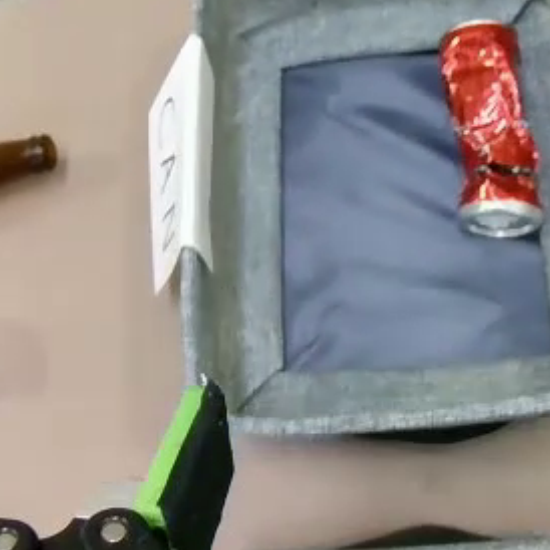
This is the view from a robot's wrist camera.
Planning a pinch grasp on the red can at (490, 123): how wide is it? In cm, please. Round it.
Best guess: 4cm.
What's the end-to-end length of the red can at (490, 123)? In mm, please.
Roughly 132mm at its longest.
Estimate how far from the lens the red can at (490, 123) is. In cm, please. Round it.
I'd say 42cm.
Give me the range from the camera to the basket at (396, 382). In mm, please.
399mm from the camera.
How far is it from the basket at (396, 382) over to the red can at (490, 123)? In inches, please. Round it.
Looks like 6in.
